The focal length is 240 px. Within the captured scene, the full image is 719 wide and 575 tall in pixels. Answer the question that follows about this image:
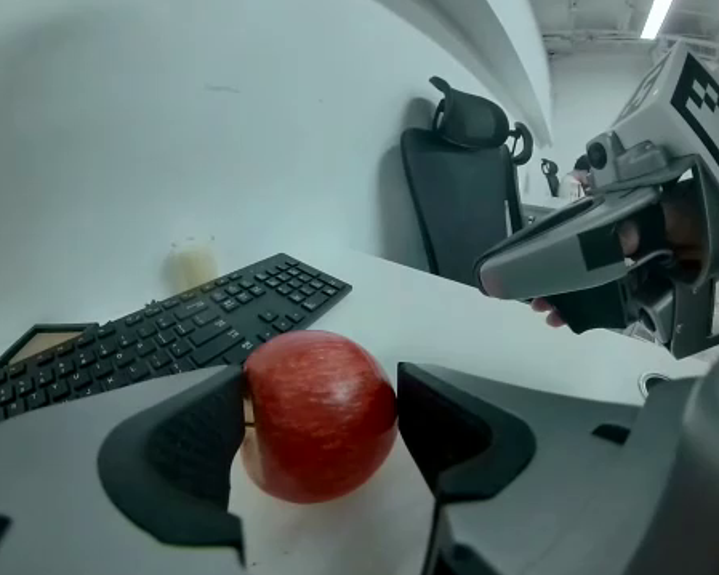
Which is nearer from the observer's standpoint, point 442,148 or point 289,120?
point 289,120

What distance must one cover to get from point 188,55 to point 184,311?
0.33m

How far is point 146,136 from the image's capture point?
0.19m

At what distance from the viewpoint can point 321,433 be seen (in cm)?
7.0

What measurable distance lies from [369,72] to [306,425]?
1.942ft

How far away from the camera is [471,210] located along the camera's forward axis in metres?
0.65

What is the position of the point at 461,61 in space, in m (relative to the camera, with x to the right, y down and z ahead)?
(0.423, -0.823, 0.660)

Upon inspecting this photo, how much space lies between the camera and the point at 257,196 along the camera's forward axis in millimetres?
329

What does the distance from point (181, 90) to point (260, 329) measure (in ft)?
1.04

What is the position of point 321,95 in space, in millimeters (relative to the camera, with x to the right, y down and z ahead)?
(-59, -337, 342)

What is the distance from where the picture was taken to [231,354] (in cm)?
18.1

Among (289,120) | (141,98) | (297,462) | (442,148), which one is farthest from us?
(442,148)

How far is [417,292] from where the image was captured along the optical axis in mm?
335

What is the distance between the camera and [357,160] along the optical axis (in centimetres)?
45.3

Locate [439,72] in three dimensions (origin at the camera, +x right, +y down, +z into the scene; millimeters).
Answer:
(277, -653, 576)

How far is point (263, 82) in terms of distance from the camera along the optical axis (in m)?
0.27

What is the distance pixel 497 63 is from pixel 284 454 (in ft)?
5.02

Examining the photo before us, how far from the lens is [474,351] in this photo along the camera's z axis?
23.1 cm

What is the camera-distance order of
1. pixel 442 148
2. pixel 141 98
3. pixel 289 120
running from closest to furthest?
pixel 141 98 → pixel 289 120 → pixel 442 148

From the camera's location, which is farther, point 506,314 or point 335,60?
point 335,60

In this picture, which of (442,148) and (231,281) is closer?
(231,281)

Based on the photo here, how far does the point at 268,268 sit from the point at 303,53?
0.37 metres

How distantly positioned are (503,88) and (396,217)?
1.31m
